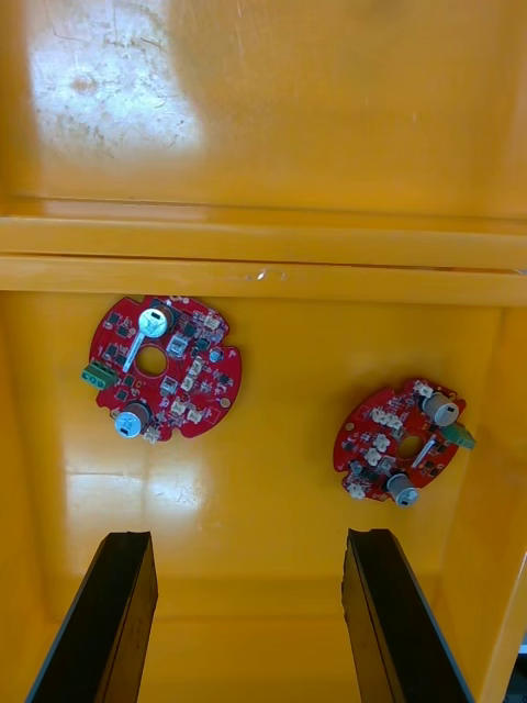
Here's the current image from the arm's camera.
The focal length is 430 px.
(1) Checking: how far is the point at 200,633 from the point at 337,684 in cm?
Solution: 10.6 centimeters.
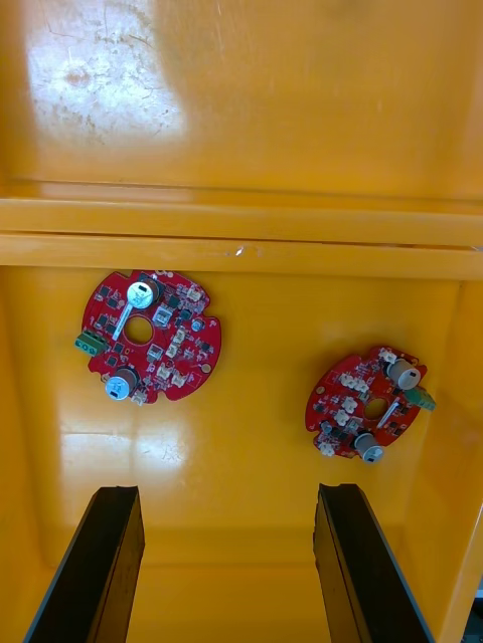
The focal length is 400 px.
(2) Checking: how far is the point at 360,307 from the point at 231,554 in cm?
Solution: 23.6 centimeters.
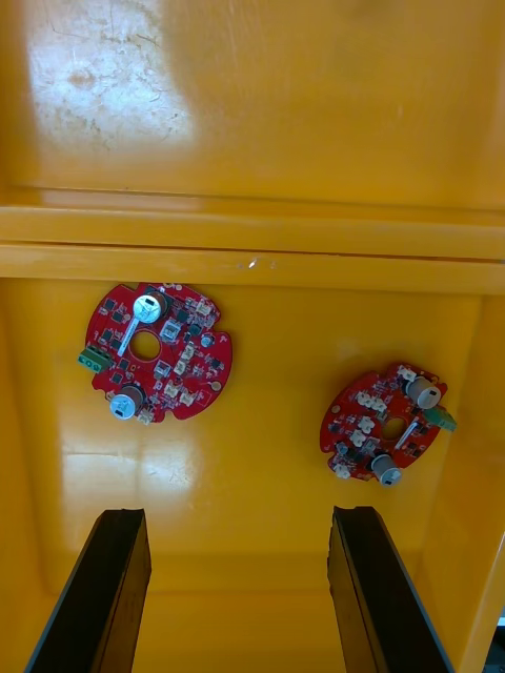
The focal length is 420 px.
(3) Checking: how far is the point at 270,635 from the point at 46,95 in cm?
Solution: 39.3 centimeters.
